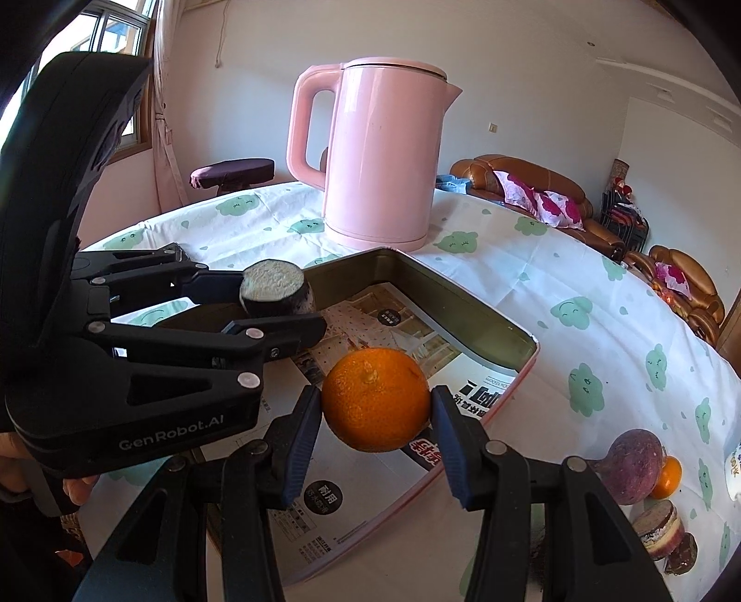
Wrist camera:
Operator: For a two-finger grasp, how wide is the orange at (374, 391)?
[a] 7.9 inches
[b] 16.9 inches
[c] 1.7 inches
[d] 3.7 inches
Robot: c
